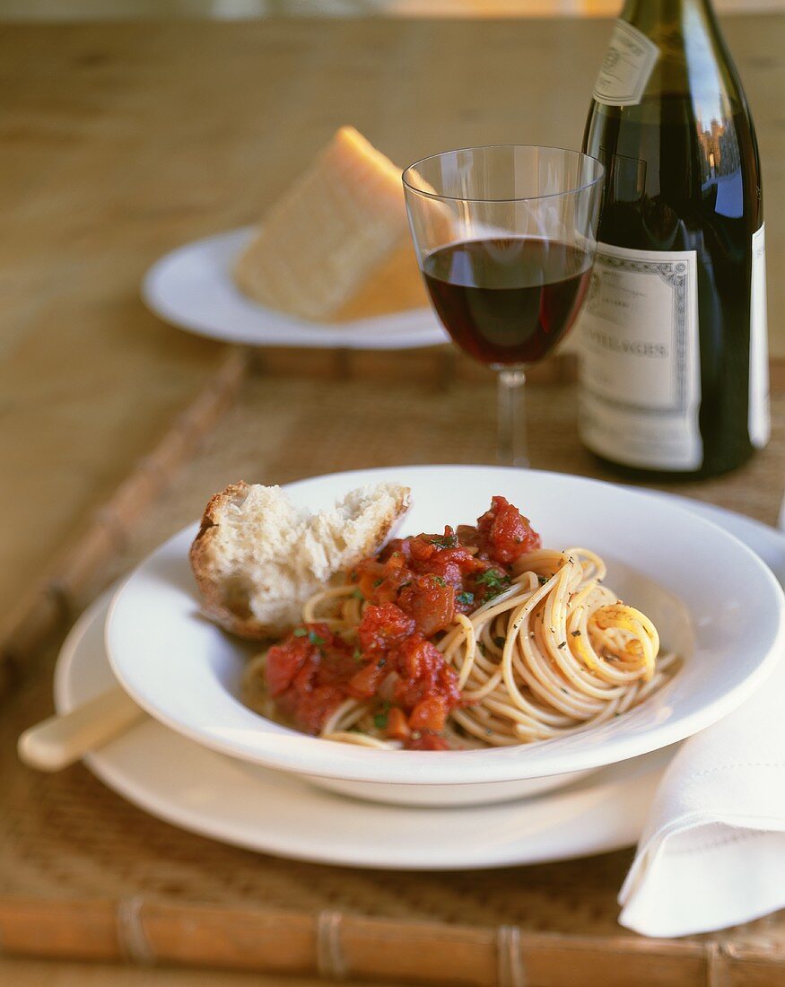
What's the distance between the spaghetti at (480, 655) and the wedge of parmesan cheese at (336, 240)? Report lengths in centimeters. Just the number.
43.0
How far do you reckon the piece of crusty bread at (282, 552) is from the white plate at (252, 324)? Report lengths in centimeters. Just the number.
36.0
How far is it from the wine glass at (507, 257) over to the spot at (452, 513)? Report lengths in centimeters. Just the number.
11.2
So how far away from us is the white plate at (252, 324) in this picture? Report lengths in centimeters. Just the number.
102.4
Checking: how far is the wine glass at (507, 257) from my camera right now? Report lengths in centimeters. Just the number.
76.8
